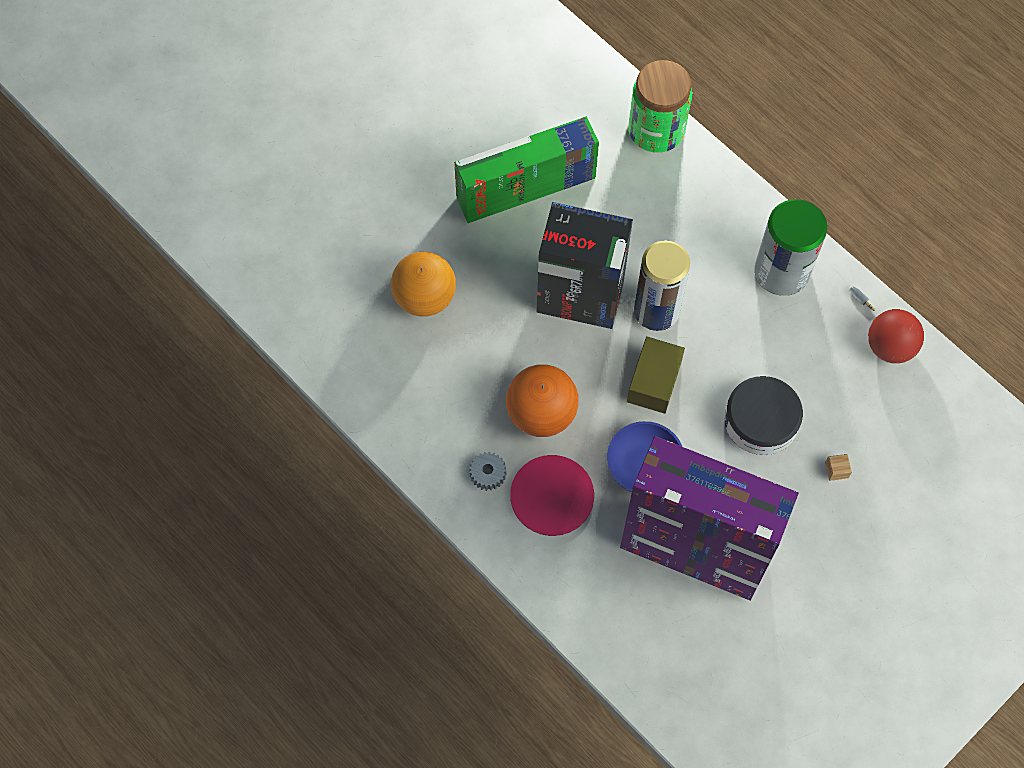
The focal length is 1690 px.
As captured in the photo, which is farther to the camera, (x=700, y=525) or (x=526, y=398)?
(x=526, y=398)

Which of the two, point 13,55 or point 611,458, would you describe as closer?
point 611,458

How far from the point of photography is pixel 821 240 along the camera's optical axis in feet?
6.157

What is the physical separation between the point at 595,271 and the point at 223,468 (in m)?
1.018

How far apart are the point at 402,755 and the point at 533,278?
0.858 metres

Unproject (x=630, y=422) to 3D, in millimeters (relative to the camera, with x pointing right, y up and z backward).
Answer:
(134, -44, -1923)

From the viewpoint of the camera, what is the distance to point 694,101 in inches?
114.69

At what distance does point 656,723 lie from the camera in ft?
5.888

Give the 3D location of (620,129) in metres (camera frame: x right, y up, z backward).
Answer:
(0.132, 0.310, -2.067)

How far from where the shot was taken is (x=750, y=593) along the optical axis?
5.974 ft

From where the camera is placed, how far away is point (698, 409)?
6.329 ft

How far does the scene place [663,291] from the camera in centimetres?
186.2

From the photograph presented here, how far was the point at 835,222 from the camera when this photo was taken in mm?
2826

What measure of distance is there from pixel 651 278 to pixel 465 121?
1.211 feet

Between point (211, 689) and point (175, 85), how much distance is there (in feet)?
3.067

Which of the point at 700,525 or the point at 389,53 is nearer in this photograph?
the point at 700,525

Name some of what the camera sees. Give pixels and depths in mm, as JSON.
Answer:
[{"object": "box", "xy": [705, 518], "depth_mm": 1667}, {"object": "can", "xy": [661, 285], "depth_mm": 1849}]

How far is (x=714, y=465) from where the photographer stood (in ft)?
5.502
